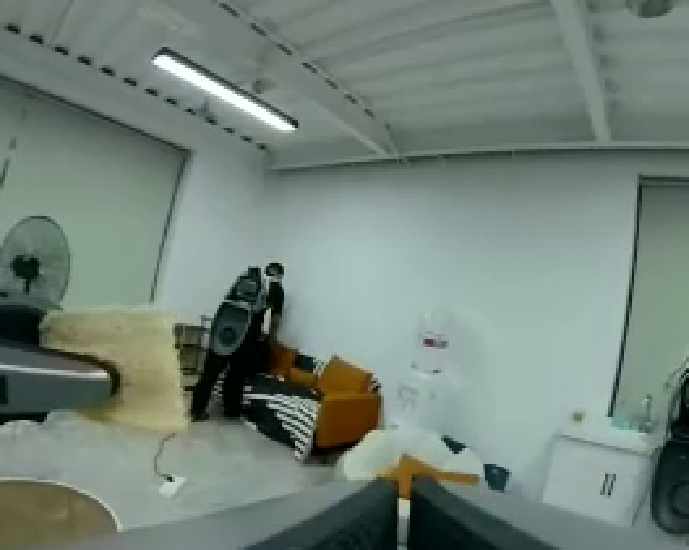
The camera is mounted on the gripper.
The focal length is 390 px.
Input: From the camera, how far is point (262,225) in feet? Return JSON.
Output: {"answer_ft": 15.9}
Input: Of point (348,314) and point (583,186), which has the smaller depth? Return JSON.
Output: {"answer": "point (583,186)"}
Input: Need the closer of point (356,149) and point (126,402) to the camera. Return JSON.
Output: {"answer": "point (126,402)"}
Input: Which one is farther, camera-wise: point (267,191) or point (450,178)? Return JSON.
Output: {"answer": "point (267,191)"}
